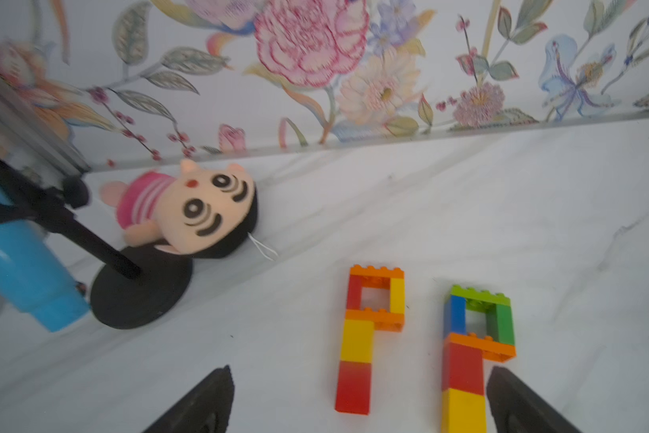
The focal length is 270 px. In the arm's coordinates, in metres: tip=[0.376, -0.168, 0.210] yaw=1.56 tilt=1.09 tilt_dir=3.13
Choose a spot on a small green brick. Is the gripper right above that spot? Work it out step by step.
Small green brick: pixel (501, 313)
Where the gripper would land: (362, 415)
Gap right in the picture ≈ 0.151 m
Gap up in the picture ≈ 0.087 m
Picture right, in the arm's axes = (cos(yaw), sin(yaw)) = (cos(1.56), sin(1.56)) = (0.011, 1.000)
Picture up, in the arm's axes = (-sin(yaw), cos(yaw)) = (-1.000, 0.011)
Move = gap right × picture right + gap up × picture up = 0.151 × (0.011, 1.000) + 0.087 × (-1.000, 0.011) = (-0.085, 0.152) m
New position = tip + move = (0.376, -0.168) + (-0.085, 0.152) = (0.291, -0.016) m
Length of the move = √((-0.085)² + 0.152²) = 0.174 m
Lined up (within 0.02 m)? 0.174 ≥ 0.02, so no
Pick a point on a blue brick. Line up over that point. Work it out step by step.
Blue brick: pixel (456, 303)
Where the gripper would land: (362, 415)
Gap right in the picture ≈ 0.103 m
Gap up in the picture ≈ 0.095 m
Picture right, in the arm's axes = (cos(yaw), sin(yaw)) = (cos(1.56), sin(1.56)) = (0.011, 1.000)
Picture up, in the arm's axes = (-sin(yaw), cos(yaw)) = (-1.000, 0.011)
Move = gap right × picture right + gap up × picture up = 0.103 × (0.011, 1.000) + 0.095 × (-1.000, 0.011) = (-0.094, 0.104) m
New position = tip + move = (0.376, -0.168) + (-0.094, 0.104) = (0.282, -0.064) m
Length of the move = √((-0.094)² + 0.104²) = 0.140 m
Already lined up (within 0.02 m)? 0.140 ≥ 0.02, so no
